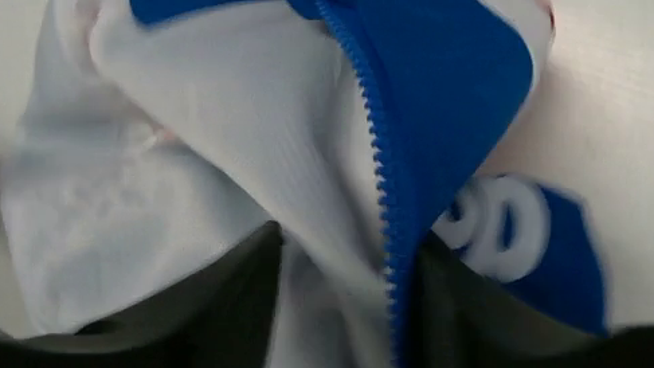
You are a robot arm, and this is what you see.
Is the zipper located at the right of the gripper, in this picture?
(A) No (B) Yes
(B) Yes

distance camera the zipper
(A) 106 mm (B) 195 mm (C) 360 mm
(A) 106 mm

